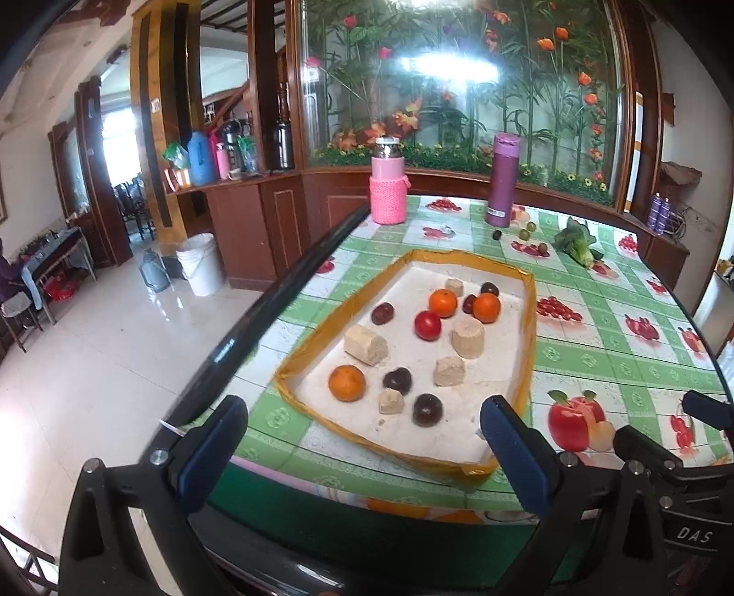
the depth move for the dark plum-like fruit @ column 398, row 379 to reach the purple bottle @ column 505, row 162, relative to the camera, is farther
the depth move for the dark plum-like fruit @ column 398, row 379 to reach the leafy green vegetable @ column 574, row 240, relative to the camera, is farther
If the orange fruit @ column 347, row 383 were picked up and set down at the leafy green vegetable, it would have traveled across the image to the right.
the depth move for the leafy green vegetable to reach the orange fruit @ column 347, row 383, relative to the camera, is closer
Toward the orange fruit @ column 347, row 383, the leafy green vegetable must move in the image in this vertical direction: down.
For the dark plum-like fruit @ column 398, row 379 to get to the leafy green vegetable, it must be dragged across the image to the right.
